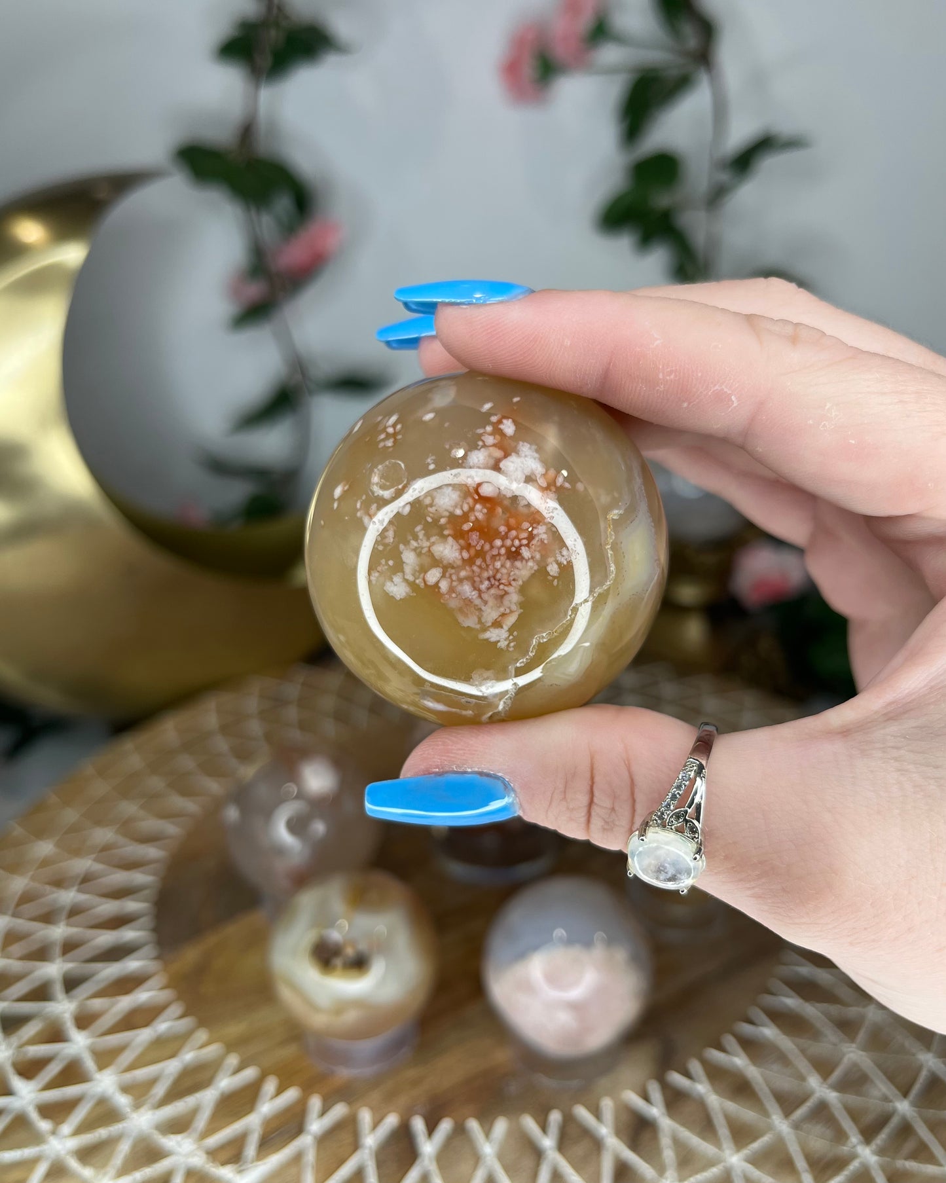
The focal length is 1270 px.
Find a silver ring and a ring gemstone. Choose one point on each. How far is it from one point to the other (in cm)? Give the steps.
Silver ring: pixel (675, 826), depth ≈ 19.0 cm
Ring gemstone: pixel (665, 859), depth ≈ 18.9 cm
Offset across the image ≈ 0.5 cm
Depth offset = 19.0 - 18.9 = 0.1 cm
Total distance = sqrt(offset across the image^2 + depth offset^2) = sqrt(0.5^2 + 0.1^2) = 0.5 cm
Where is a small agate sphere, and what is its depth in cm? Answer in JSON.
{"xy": [488, 548], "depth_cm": 19.4}
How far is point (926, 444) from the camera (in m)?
0.205
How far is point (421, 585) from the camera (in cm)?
19.5
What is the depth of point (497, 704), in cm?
20.4
